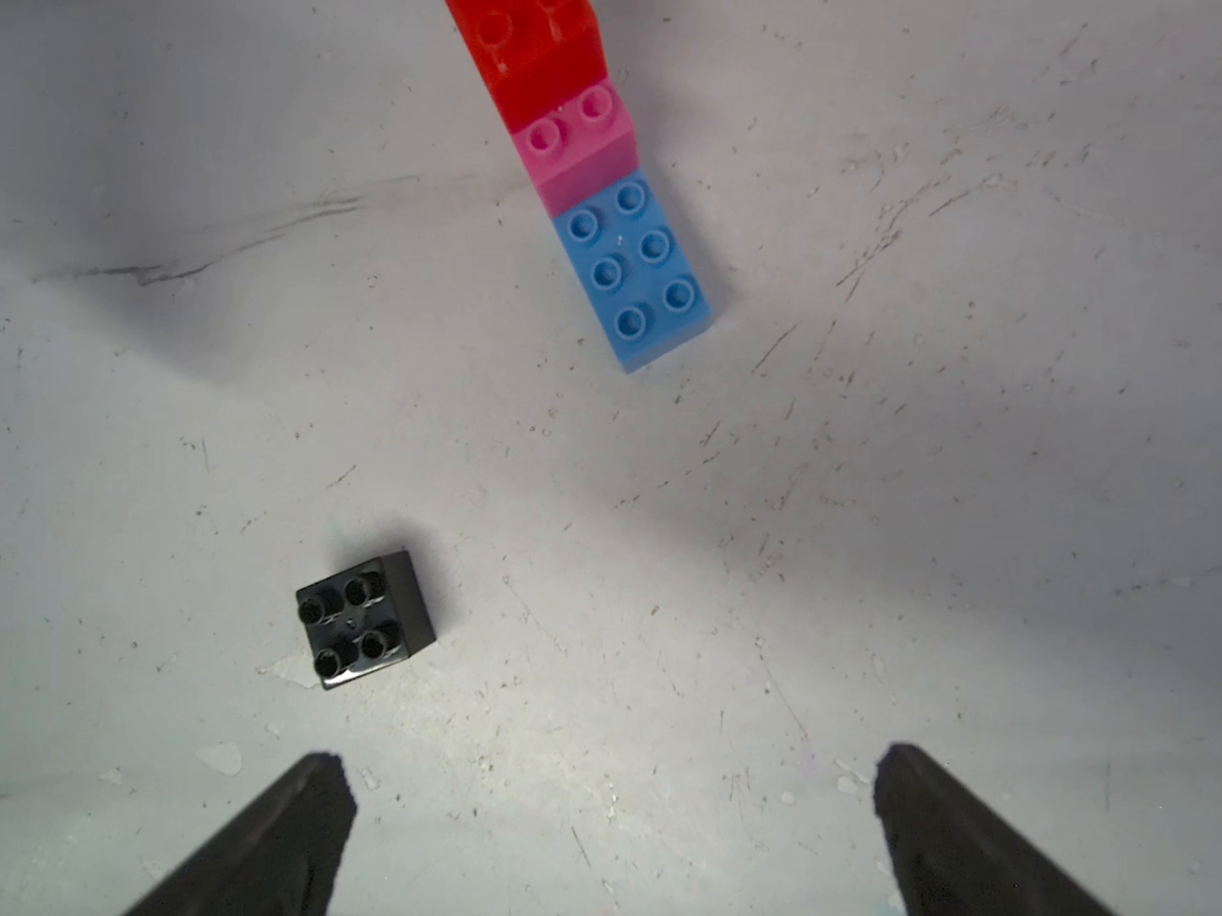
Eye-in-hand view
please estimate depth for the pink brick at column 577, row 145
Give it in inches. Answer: 6.3
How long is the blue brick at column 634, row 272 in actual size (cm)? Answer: 5.1
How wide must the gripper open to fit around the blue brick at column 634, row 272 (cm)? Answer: 3.2
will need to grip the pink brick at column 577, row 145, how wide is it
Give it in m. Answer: 0.032
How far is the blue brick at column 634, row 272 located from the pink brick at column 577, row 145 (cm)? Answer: 3.7
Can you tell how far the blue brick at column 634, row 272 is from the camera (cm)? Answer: 17.8
